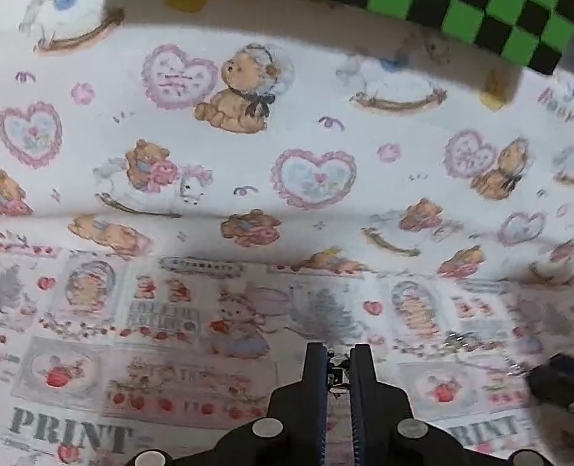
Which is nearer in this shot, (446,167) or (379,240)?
(446,167)

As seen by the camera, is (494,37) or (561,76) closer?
(494,37)

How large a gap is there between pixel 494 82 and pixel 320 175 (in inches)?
3.48

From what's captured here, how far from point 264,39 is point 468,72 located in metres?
0.08

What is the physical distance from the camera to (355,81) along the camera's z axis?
0.451 ft

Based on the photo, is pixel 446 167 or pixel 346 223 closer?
pixel 446 167

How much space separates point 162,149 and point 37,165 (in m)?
0.06

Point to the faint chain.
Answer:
[465,341]

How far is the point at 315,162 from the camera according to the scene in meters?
0.16

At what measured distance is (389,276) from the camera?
21.1 centimetres

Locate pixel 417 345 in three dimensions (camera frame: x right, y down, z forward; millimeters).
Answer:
(66, 57, 179)

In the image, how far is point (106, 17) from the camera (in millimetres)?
112

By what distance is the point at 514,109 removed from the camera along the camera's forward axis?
145 mm

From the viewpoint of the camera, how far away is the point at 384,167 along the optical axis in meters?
0.16

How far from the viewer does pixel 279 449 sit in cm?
6.9

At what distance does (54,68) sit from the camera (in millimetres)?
120

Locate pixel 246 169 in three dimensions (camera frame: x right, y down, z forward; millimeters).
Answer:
(-17, -27, 160)

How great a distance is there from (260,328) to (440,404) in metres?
0.09
